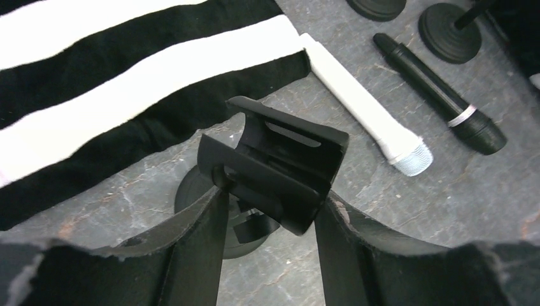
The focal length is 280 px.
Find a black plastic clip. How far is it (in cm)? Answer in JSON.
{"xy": [278, 170], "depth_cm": 12.7}
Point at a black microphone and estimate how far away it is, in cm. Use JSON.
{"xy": [473, 127], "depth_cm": 37.4}
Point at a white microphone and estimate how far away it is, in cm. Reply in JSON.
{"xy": [404, 148], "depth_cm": 33.3}
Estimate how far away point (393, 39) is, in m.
0.400
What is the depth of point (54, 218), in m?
0.269
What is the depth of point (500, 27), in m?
0.466
